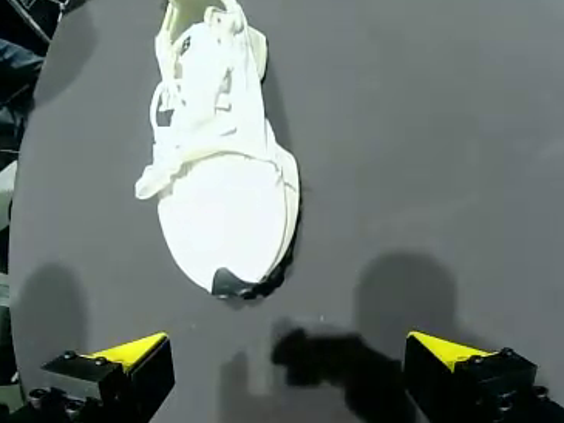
### Is the distance from the camera to point (227,105) smaller than the distance from the camera to point (447,76)?
(1) No
(2) Yes
2

### camera to point (295,212) distance pls
(1) 23 centimetres
(2) 33 centimetres
1

### Give me the depth of point (516,91).
(1) 48 centimetres
(2) 25 centimetres
2

### How far does point (91,158) lie from the point of view of this shot?
(1) 33 centimetres
(2) 68 centimetres
1

### Give me the range from the camera to point (394,236).
(1) 36 centimetres
(2) 23 centimetres
(3) 55 centimetres
2

### How far does point (388,329) lie from the point of view of this shot?
(1) 21 centimetres
(2) 12 centimetres
1

